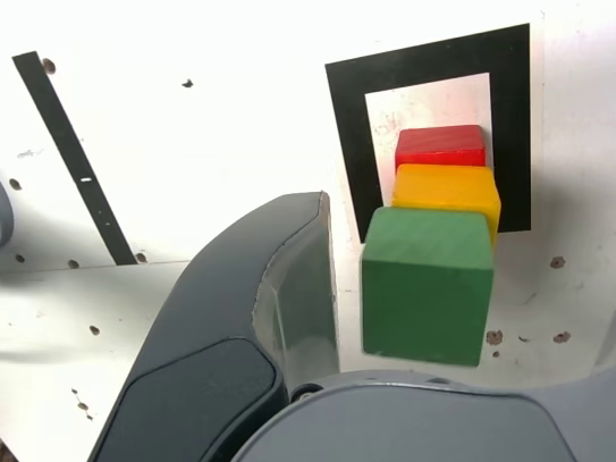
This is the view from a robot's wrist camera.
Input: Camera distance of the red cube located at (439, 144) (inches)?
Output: 8.0 in
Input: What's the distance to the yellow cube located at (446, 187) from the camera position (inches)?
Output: 6.8 in
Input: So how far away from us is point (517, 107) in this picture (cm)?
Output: 21.5 cm
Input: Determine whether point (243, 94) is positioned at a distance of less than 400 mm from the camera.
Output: yes
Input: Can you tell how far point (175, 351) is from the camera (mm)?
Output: 74 mm
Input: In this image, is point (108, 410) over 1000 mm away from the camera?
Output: no
